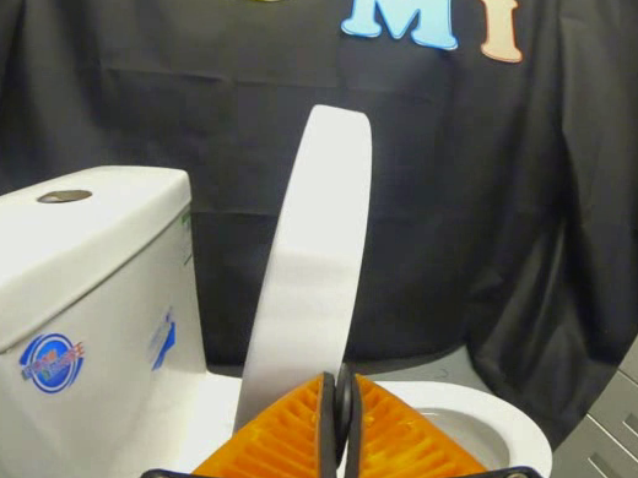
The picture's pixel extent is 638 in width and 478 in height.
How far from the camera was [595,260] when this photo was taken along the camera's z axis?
0.988m

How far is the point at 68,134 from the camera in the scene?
825mm

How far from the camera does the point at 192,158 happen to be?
95.0 centimetres

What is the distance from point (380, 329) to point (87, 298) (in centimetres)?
109.5

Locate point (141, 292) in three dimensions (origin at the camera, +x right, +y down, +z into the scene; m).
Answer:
(-0.139, 0.050, 0.293)

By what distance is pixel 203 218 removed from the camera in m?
0.995

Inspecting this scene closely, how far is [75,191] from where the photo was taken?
29.4cm

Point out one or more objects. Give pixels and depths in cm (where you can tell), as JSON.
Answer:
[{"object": "toilet bowl", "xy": [488, 427], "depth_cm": 44.8}, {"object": "toilet lid", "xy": [314, 262]}, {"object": "round flush button", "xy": [63, 196], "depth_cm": 27.7}, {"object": "white tank", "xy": [43, 293], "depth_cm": 17.2}]

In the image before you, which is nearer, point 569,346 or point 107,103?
point 107,103

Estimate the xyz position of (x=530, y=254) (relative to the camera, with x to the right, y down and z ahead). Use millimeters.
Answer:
(711, 70, 1227)

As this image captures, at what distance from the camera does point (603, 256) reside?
3.177 ft

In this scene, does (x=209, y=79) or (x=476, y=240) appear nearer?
(x=209, y=79)

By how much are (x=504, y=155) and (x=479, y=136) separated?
5.45 inches

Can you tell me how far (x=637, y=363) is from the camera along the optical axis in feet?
1.459

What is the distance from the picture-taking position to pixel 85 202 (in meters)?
0.262

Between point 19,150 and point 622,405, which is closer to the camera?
point 622,405

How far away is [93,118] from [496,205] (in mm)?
1236

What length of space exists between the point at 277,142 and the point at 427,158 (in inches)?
17.36
